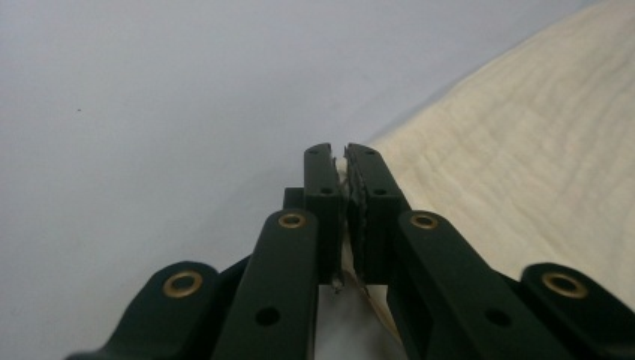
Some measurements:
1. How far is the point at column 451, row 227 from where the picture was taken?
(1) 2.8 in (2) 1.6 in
1
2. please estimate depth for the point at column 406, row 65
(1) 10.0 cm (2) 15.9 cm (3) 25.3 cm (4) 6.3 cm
2
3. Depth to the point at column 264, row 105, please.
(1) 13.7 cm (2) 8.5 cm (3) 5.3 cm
1
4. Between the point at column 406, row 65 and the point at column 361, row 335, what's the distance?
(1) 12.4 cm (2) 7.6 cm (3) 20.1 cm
1
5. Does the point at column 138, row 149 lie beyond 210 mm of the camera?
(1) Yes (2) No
2
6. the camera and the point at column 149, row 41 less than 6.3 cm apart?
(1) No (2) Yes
1
